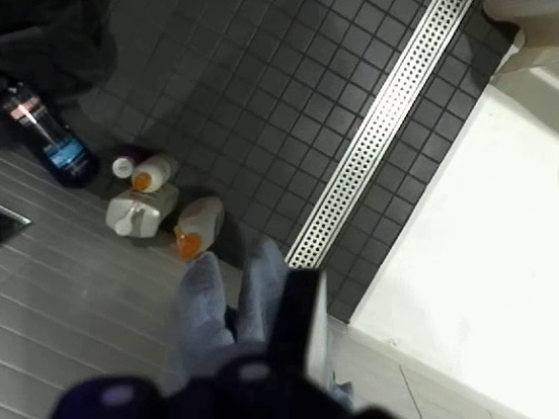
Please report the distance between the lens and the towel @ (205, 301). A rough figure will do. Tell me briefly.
87 cm from the camera.
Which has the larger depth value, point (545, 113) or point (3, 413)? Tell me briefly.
Point (545, 113).
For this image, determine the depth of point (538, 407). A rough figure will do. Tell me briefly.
Looks like 170 cm.
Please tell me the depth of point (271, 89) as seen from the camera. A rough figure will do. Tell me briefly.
154 cm from the camera.
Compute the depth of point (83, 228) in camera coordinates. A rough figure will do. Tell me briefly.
About 137 cm from the camera.
